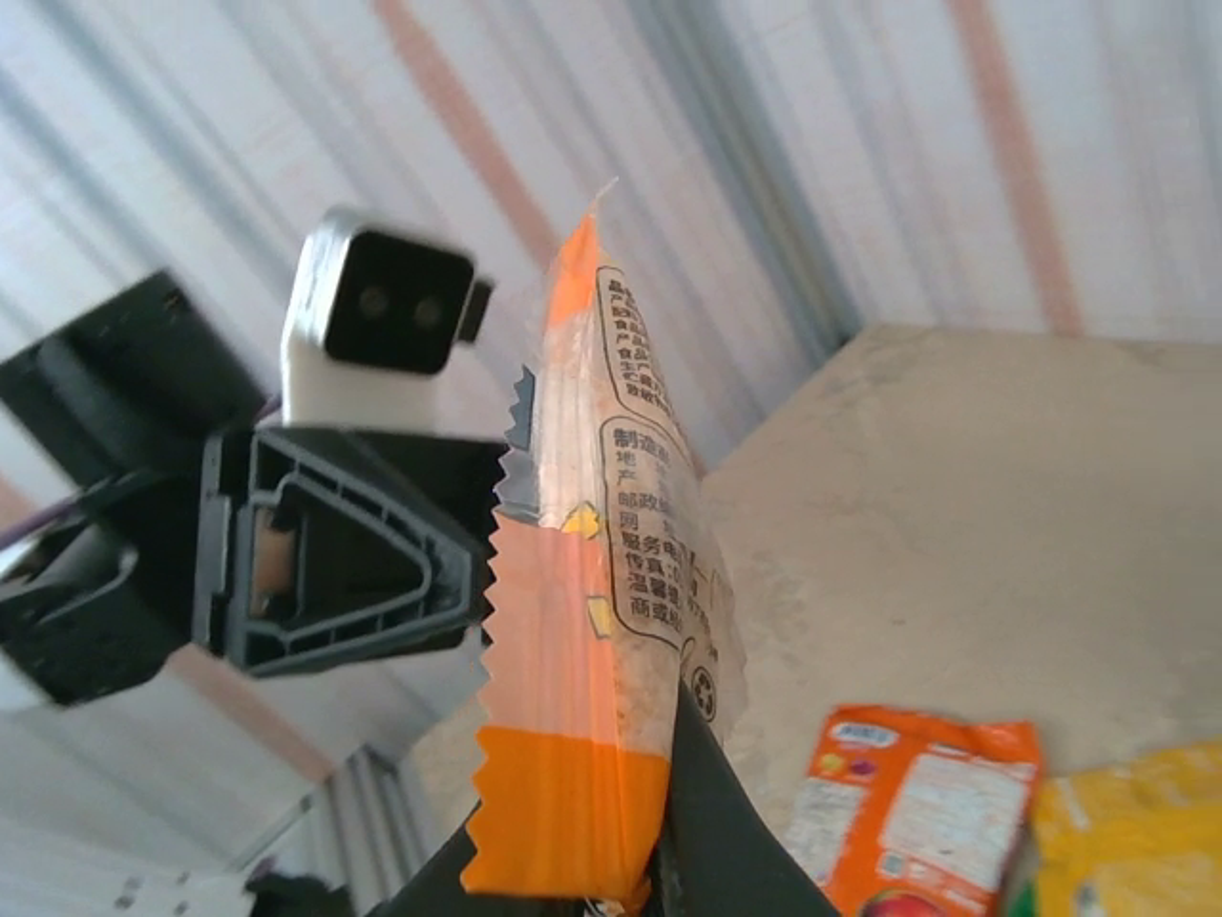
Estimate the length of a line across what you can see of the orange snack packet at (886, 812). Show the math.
Real span ≈ 12.4 cm
Endpoints: (796, 802), (1020, 828)
Span in the image = sqrt((1020 - 796)^2 + (828 - 802)^2) = 226 px
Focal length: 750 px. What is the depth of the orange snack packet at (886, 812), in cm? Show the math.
Distance = focal length * real span / span in the image = 750 * 12.4 / 226 = 41.2 cm
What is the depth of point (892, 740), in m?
0.456
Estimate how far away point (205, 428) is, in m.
0.264
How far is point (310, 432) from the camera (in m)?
0.201
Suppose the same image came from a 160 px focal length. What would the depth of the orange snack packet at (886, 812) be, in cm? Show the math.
Distance = focal length * real span / span in the image = 160 * 12.4 / 226 = 8.8 cm
